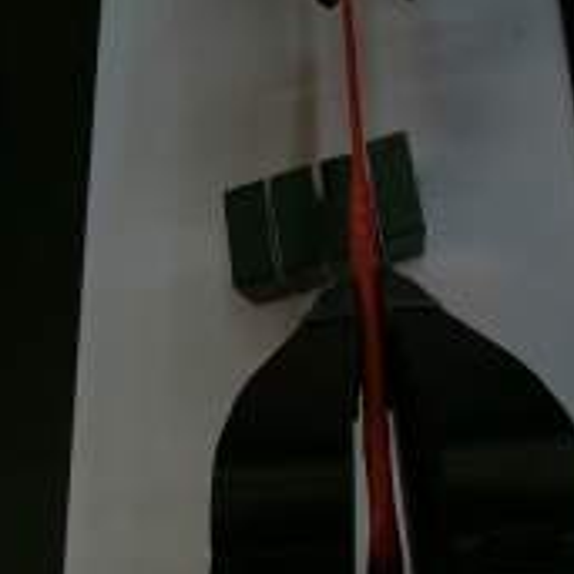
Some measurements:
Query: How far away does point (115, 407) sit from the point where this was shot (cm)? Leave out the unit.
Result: 29.6
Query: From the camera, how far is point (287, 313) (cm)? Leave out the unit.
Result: 28.2
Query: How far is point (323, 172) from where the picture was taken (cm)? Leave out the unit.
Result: 24.9
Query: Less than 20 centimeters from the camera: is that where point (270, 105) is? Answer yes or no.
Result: No.
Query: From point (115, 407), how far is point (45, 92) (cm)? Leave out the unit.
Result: 16.3
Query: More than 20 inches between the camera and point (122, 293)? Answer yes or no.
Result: No.
